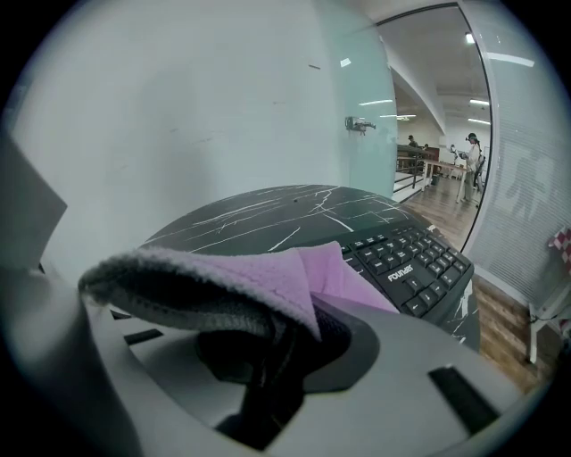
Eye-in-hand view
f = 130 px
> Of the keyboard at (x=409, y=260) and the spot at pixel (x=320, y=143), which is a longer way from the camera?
the spot at pixel (x=320, y=143)
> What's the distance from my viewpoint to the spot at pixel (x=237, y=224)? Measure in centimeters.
32.4 cm
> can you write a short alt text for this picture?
a fisheye view of a gripper at a dark marble-patterned table, with a folded cloth in front of a keyboard.
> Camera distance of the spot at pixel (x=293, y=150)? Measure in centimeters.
66.8 cm
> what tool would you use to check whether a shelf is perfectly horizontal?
a spirit level
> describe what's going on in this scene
a wrist or gripper camera looks over a dark table with white marble-like veins, where a pink and grey cloth sits close to the gripper and a black keyboard lies to the right. behind the table is a plain pale wall, and an open doorway on the right shows another room with a wooden floor and people in it.
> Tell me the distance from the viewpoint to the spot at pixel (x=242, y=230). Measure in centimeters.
29.0 cm
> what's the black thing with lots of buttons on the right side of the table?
a keyboard
